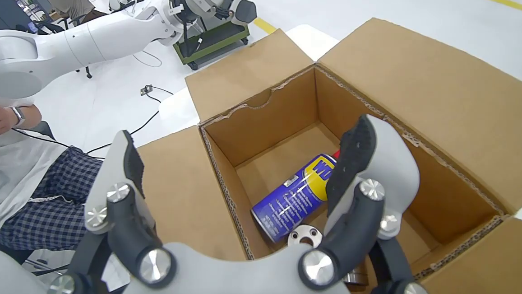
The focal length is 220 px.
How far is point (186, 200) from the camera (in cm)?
28.2
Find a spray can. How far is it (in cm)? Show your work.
Location: (296, 198)
Opposite edges: (288, 179), (313, 211)
Size in the image = sqrt((313 - 288)^2 + (211 - 179)^2) = 41 px
True size: about 6.3 cm
Depth = focal length * true size / size in the image = 220 * 6.3 / 41 = 33.8 cm
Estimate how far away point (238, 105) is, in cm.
37.5
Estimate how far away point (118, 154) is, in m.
0.096
